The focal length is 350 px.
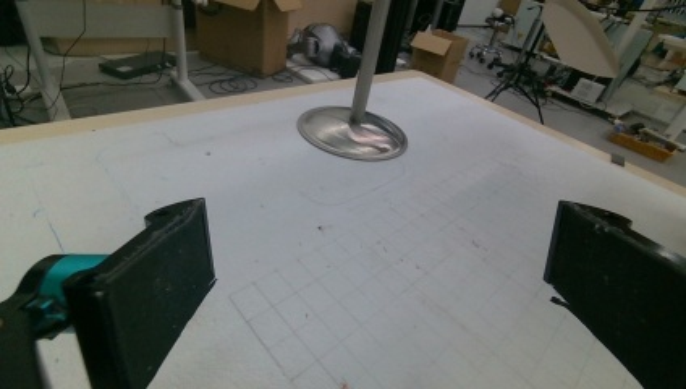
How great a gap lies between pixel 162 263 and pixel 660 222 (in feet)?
1.865

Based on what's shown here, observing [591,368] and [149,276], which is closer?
[149,276]

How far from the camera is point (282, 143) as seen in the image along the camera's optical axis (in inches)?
16.57

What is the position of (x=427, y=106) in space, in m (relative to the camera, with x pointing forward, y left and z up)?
(0.627, -0.151, 0.158)

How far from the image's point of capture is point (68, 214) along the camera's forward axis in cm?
26.9

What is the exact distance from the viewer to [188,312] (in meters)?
0.074

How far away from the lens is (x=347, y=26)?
3.212 metres

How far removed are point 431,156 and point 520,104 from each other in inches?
112.36

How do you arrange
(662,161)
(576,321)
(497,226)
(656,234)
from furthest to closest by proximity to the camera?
(662,161)
(656,234)
(497,226)
(576,321)

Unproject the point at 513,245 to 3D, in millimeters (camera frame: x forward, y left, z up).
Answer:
(343, -167, -50)

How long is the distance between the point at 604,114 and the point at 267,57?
290.3 centimetres

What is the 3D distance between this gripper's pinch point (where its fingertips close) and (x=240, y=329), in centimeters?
15.1

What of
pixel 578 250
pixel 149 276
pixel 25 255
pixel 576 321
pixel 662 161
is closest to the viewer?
pixel 149 276

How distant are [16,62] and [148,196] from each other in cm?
224.0

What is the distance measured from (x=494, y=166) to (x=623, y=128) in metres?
2.944

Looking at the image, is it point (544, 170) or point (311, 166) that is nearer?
point (311, 166)

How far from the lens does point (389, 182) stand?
1.293 feet

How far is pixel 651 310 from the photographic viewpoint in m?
0.064

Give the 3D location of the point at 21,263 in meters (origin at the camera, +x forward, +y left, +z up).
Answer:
(0.228, 0.211, -0.045)

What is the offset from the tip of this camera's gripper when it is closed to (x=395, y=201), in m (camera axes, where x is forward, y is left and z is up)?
(0.253, -0.045, 0.000)

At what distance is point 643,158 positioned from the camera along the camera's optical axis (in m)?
2.436

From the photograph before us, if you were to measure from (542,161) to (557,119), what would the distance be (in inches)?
108.21

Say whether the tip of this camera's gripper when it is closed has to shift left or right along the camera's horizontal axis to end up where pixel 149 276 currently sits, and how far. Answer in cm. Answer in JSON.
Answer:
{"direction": "left", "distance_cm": 4.4}

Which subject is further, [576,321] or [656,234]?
[656,234]

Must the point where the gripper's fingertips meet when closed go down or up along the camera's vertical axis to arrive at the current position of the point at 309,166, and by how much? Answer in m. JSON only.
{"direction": "up", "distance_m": 0.039}

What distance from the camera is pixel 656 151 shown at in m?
2.427

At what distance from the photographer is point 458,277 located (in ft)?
0.962
